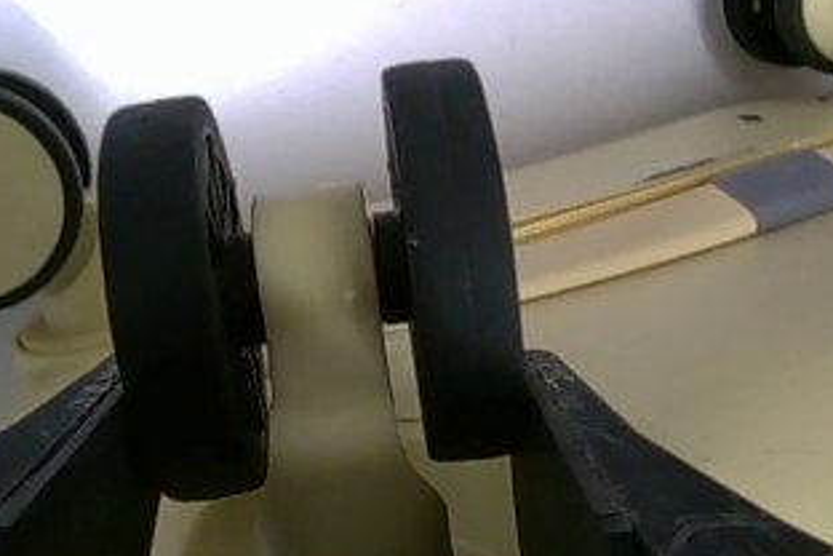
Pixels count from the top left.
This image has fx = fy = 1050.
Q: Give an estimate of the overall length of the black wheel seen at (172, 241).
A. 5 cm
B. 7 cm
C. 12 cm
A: A
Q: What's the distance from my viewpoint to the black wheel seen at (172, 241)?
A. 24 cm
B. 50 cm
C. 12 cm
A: C
